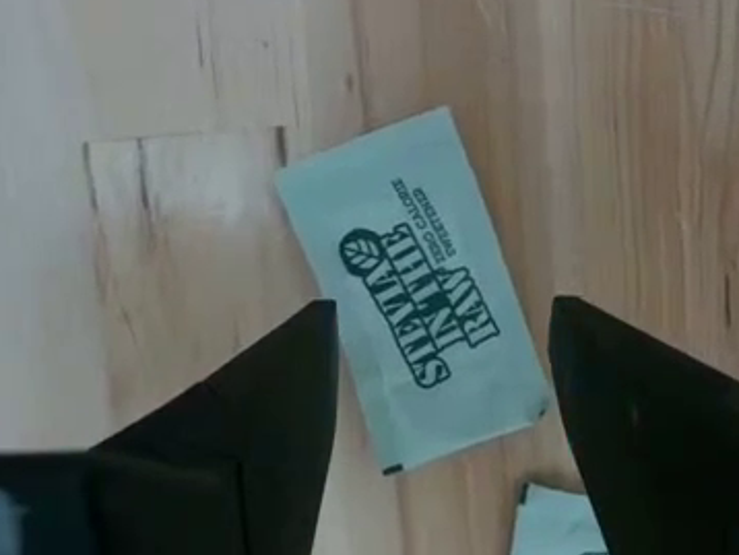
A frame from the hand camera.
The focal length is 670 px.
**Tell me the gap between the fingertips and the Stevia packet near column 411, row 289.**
1.8 cm

